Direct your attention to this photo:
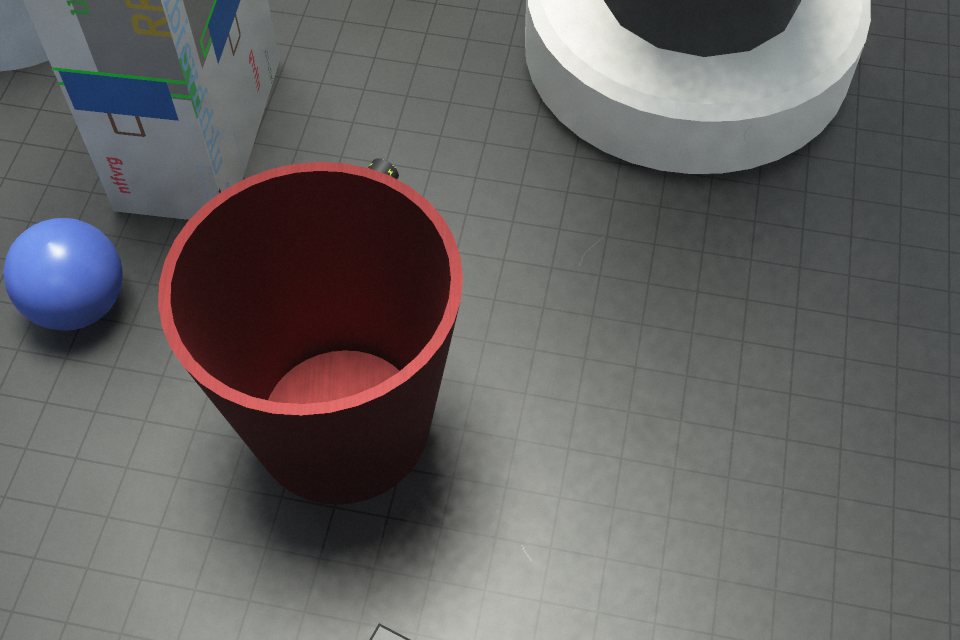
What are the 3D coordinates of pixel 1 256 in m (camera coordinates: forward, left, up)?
(0.405, 0.160, 0.021)

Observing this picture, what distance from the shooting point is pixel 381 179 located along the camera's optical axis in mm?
321

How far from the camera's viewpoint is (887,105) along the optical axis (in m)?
0.44

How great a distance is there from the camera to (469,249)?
405mm

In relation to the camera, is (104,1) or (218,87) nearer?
(104,1)

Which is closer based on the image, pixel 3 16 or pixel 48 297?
pixel 48 297

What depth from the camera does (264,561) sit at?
348 mm

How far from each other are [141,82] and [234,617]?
0.16 m

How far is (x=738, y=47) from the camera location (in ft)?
1.32

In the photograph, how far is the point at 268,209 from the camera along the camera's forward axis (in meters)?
0.33

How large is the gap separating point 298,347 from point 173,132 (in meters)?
0.08

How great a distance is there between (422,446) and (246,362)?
0.06 metres

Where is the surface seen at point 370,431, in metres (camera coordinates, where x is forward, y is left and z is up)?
(0.305, 0.028, -0.028)

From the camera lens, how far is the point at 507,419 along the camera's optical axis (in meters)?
0.37

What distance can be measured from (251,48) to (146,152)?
0.186 ft

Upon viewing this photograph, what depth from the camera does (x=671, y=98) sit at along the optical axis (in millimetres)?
394
